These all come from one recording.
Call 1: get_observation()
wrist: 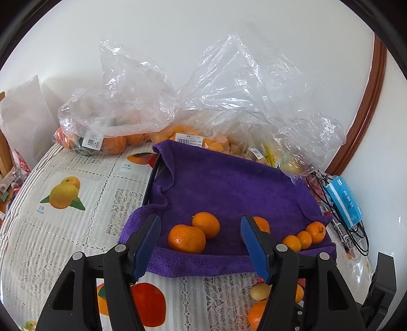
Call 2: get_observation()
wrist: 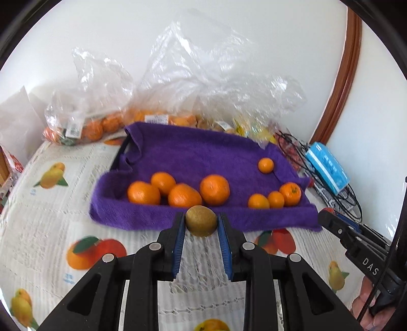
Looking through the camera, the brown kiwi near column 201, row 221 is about 0.109 m away.
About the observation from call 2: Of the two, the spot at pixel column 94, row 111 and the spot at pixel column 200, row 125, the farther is the spot at pixel column 200, row 125.
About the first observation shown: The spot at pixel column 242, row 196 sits 0.276 m from the camera.
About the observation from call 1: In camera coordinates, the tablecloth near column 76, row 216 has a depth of 0.155 m.
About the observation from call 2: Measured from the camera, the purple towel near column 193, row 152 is 0.312 m away.
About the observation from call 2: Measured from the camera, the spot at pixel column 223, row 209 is 0.182 m away.
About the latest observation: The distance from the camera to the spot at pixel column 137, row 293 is 0.044 m.
